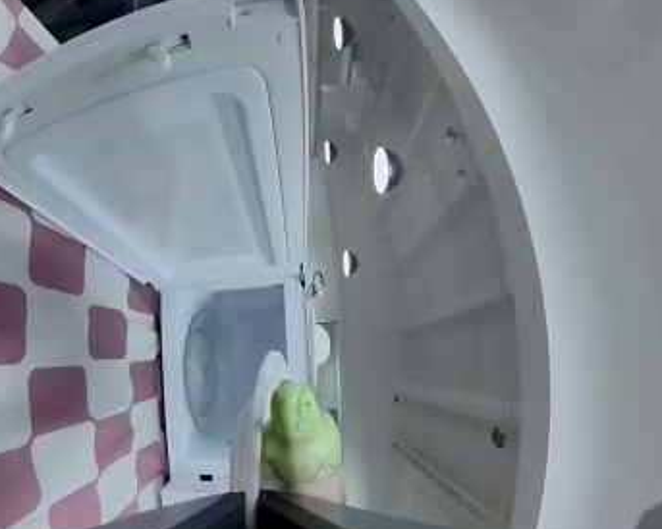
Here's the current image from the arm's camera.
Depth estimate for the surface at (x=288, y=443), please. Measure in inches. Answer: 3.7
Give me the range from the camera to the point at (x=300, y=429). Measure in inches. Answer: 3.8
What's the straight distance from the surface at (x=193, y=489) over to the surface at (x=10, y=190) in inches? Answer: 17.8
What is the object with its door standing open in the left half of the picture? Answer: A microwave oven
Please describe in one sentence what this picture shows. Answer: A sideways view shows a lumpy object and a pale, thin-rimmed item near a gripper, with an open white appliance and a checkered surface on the left and a large, pale curved surface on the right.
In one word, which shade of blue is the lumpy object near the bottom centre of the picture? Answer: Green
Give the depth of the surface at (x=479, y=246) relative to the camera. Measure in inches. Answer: 135.9
